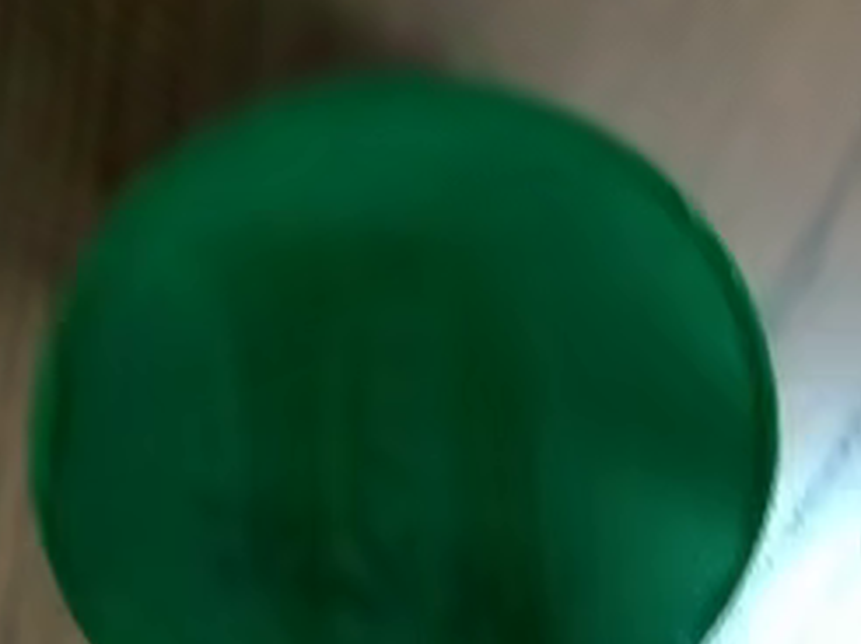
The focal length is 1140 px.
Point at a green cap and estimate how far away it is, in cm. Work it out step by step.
Location: (407, 407)
Edge pixels: (57, 319), (751, 551)
Apparent size = sqrt((751 - 57)^2 + (551 - 319)^2) = 732 px
Actual size: about 6.3 cm
Depth = focal length * actual size / apparent size = 1140 * 6.3 / 732 = 9.8 cm
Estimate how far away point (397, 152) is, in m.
0.093
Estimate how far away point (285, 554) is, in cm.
9.8
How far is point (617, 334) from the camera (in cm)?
9.6
